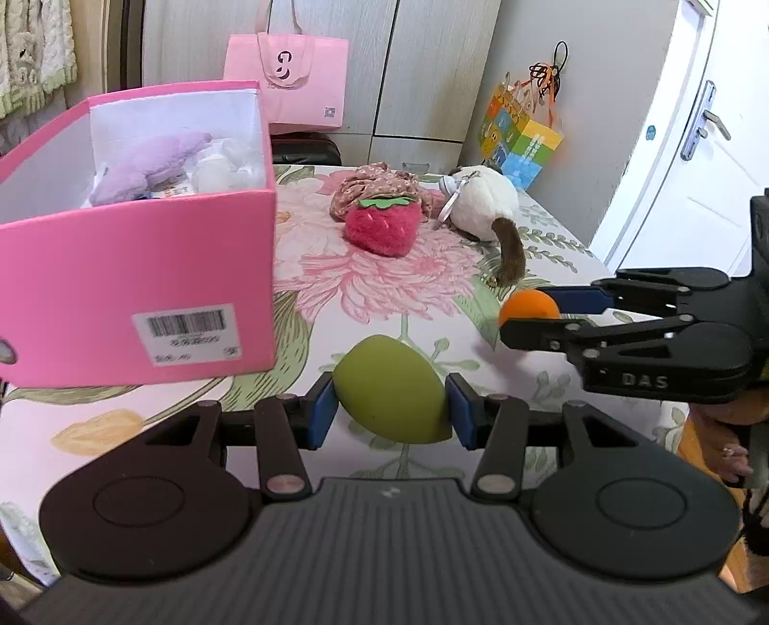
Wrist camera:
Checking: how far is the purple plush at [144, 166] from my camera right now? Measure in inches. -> 9.6 inches.
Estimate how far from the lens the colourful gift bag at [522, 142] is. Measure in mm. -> 741 millimeters.
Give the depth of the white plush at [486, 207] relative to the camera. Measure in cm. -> 30.6 centimeters.
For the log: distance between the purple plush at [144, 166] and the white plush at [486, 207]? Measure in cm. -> 30.7 centimeters.
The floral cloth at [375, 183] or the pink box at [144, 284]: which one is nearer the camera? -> The pink box.
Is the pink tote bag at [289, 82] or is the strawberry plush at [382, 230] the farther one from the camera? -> The pink tote bag.
